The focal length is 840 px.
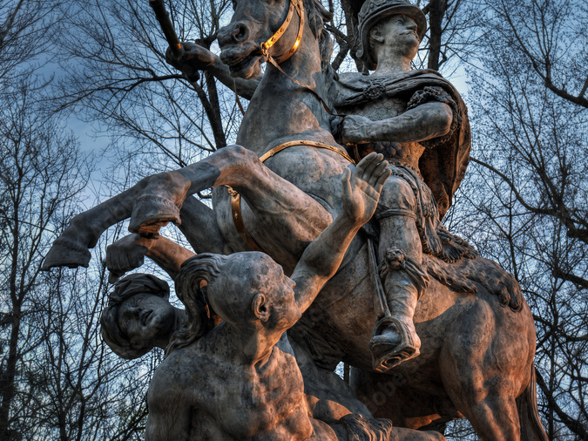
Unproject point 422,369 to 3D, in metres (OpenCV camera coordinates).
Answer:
(0.60, 0.70, 3.94)

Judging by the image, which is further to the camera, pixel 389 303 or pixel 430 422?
pixel 430 422

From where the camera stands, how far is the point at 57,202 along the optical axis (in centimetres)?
954

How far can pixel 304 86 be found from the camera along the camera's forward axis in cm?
407

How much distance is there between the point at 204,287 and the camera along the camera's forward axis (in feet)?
10.0

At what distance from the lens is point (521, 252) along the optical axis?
9144 mm

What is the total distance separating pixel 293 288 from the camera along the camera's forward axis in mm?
3112

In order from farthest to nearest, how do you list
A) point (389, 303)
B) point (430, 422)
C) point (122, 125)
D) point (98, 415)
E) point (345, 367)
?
point (122, 125), point (98, 415), point (345, 367), point (430, 422), point (389, 303)

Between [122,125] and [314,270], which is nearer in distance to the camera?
[314,270]

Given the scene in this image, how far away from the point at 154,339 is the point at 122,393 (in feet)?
19.2

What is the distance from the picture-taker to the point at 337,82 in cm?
436

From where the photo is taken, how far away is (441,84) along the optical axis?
4269 mm

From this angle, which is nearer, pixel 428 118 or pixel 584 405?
pixel 428 118

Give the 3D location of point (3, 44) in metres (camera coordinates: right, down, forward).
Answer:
(-3.17, -1.93, 9.41)

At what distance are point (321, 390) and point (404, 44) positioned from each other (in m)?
1.98

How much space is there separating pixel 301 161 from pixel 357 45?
1.32m

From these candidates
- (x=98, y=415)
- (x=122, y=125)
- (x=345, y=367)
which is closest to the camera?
(x=345, y=367)

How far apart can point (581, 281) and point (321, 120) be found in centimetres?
626

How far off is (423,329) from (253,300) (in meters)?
1.21

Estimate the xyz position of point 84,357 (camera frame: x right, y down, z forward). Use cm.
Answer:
(-216, 141, 881)

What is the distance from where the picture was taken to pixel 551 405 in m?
8.10

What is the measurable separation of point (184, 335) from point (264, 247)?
736 mm

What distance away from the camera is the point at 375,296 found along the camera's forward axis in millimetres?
3604
